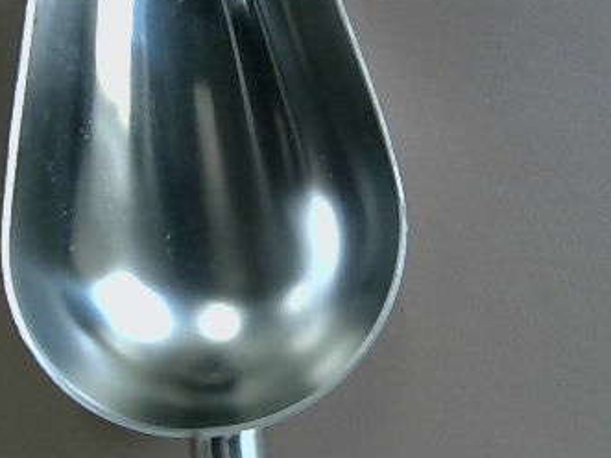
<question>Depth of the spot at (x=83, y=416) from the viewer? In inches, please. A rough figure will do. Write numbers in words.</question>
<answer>ten inches</answer>
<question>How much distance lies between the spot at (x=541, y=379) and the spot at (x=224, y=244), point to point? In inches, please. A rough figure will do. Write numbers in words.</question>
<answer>four inches</answer>
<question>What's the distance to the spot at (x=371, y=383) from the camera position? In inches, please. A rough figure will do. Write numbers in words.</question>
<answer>ten inches</answer>
